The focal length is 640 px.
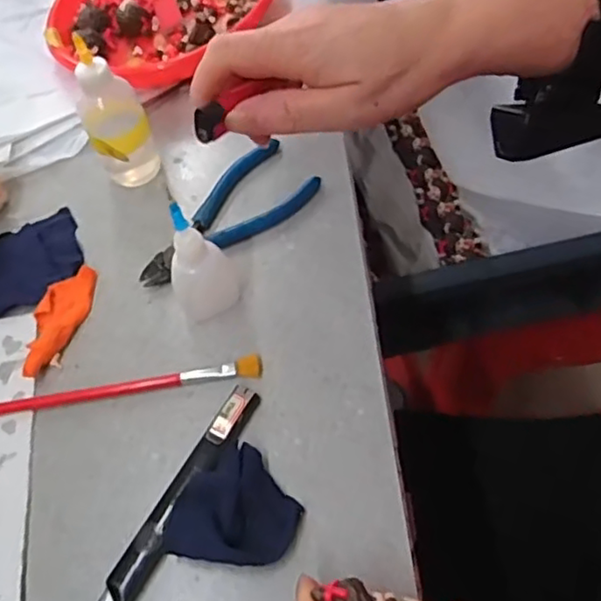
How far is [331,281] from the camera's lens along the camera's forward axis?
38.2 cm

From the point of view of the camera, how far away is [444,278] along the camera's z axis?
51.6 centimetres

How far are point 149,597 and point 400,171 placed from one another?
1.689 ft

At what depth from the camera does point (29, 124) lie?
0.47 m

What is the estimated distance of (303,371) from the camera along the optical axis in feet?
1.16

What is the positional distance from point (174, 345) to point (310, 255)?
3.87 inches

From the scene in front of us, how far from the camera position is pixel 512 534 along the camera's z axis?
0.57 m

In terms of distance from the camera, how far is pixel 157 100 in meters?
0.47

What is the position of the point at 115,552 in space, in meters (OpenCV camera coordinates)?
(-0.090, 0.122, 0.309)

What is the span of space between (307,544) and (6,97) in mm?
403

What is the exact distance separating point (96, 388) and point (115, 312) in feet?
0.17

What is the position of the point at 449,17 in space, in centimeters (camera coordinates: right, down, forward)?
(7.2, -13.7, 31.4)

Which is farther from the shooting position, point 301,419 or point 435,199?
point 435,199

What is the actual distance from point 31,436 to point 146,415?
0.06 m

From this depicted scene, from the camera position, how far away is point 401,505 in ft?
1.04

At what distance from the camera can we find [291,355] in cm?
36.0

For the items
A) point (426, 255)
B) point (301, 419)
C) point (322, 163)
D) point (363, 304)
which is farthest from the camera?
point (426, 255)

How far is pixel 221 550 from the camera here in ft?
0.97

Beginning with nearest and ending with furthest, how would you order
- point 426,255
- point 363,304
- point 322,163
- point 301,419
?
point 301,419
point 363,304
point 322,163
point 426,255

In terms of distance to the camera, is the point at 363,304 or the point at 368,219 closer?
the point at 363,304

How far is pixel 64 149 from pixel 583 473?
0.51m

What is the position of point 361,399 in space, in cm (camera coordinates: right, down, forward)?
(3.3, 5.3, 34.3)

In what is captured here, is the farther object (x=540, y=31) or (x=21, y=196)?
(x=21, y=196)
